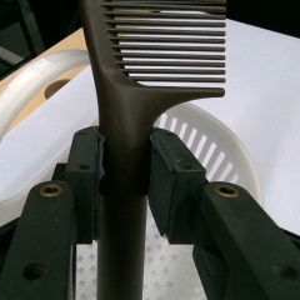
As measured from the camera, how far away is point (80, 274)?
0.18 m

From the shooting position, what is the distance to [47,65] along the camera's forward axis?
0.09 m

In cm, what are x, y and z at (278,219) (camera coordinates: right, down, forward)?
(9.8, 5.4, 22.9)

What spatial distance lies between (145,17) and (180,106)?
6.2cm

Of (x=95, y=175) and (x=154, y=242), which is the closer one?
(x=95, y=175)

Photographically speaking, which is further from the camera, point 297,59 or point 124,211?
point 297,59

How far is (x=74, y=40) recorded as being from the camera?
15.66 inches

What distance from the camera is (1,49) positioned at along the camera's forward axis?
4.530 feet

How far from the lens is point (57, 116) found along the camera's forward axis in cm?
27.2

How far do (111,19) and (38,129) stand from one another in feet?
0.62

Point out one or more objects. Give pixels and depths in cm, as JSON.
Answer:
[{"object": "comb", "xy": [124, 125], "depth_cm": 9.7}, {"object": "basket", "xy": [29, 81], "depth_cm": 8.6}]

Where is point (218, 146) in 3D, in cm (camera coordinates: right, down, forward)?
(3.5, -0.2, 15.2)

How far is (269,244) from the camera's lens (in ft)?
0.20

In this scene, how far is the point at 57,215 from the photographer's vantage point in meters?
0.06

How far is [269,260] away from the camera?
5.6cm

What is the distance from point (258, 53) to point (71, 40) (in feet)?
0.86

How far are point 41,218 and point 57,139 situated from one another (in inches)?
8.07

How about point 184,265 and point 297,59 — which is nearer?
point 184,265
